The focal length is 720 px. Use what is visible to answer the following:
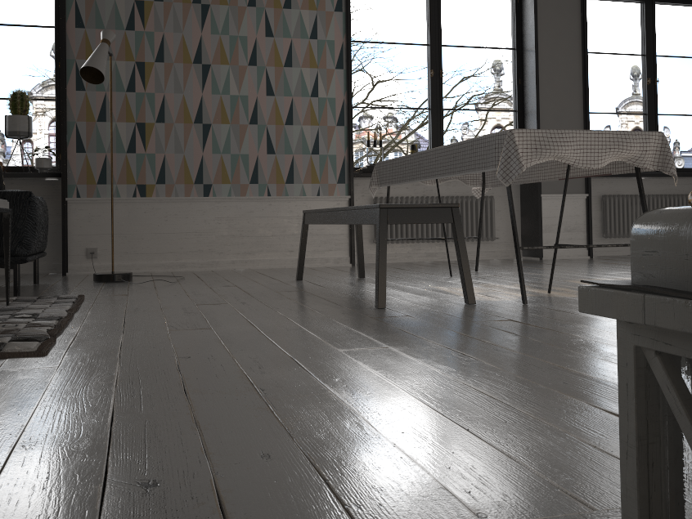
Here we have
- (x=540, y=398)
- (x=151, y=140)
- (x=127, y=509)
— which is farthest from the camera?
(x=151, y=140)

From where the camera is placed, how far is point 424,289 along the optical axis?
399 centimetres

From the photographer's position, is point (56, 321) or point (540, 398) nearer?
point (540, 398)

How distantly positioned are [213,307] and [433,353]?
4.81 feet

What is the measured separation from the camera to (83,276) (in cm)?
536

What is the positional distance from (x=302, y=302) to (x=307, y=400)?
6.28ft

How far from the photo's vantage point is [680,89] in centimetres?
4384

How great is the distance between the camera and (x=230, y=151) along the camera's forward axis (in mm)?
5854

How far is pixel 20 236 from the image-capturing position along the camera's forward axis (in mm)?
3935

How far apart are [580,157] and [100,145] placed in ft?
12.4

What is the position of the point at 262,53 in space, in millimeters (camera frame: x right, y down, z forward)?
(-696, -1712, 5889)

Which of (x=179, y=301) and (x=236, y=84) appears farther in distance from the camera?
(x=236, y=84)

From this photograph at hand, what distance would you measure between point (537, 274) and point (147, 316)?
2.91 metres

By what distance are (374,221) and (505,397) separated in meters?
1.78

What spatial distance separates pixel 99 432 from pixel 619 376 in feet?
3.27

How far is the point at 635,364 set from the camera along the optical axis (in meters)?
0.65

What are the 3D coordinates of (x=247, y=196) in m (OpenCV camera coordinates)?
(-0.81, -0.52, 5.91)

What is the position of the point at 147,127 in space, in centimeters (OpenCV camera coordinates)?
(-158, -105, 566)

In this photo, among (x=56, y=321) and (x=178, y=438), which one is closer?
(x=178, y=438)

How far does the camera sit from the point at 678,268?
1.98 feet

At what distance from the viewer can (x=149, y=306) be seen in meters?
3.39

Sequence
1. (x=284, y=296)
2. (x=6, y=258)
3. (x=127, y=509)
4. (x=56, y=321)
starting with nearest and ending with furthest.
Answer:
(x=127, y=509)
(x=56, y=321)
(x=6, y=258)
(x=284, y=296)

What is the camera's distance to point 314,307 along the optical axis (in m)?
3.24
